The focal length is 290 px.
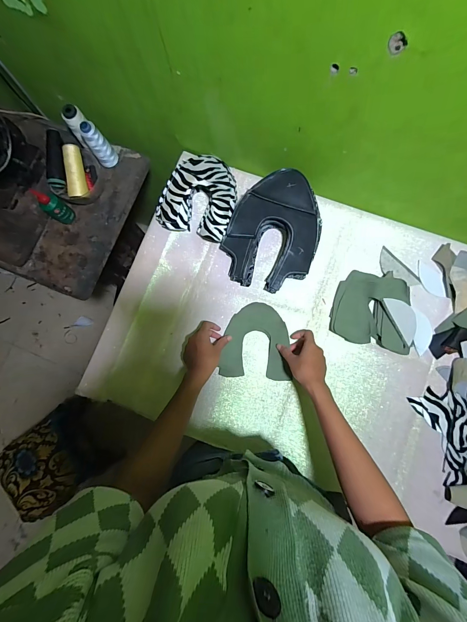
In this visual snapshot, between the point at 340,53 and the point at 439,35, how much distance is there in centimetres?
10.8

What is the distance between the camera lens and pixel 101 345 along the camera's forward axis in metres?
0.65

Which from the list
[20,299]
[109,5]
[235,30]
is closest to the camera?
[235,30]

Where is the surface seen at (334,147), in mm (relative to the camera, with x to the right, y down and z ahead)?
(181, -294, 520)

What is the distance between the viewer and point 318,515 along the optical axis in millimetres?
275

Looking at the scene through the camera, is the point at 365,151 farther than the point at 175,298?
No

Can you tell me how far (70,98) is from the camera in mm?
686

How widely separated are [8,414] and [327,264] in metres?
1.70

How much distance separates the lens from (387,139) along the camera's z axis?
18.00 inches

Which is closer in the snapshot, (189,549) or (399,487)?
(189,549)

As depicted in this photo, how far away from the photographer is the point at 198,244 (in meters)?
0.68

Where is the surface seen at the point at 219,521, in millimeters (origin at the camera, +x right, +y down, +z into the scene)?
(-12, 178, 244)

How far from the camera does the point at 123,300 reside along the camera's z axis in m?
0.66

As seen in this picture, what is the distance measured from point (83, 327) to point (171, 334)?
1.03 m

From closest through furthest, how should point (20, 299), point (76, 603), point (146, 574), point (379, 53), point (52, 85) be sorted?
1. point (76, 603)
2. point (146, 574)
3. point (379, 53)
4. point (52, 85)
5. point (20, 299)

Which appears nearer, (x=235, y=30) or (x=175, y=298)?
(x=235, y=30)

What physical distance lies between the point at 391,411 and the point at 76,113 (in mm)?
924

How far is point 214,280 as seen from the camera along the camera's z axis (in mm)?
667

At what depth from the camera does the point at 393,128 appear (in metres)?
0.44

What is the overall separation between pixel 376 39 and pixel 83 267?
0.67 m

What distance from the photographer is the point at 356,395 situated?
610 millimetres

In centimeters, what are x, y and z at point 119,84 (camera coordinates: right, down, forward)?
(-23.5, -46.7, 59.5)

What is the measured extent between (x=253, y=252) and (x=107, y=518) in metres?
0.52
